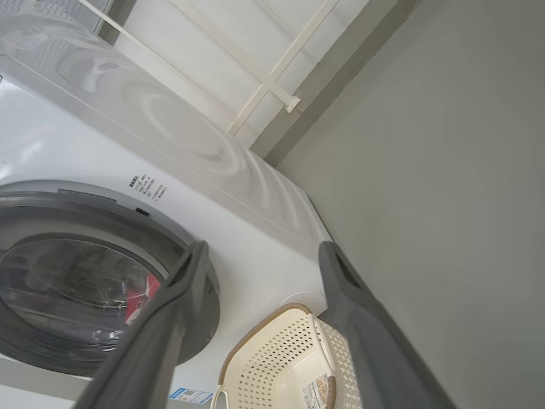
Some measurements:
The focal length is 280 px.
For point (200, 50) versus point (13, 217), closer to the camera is point (13, 217).
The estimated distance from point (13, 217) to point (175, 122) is 29.8 cm.
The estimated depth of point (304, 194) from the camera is 77.8 cm.
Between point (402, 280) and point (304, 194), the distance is 34.0 cm.
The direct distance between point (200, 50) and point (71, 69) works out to 69.8 cm.
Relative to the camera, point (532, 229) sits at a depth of 40.7 cm.
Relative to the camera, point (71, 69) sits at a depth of 39.0 cm.
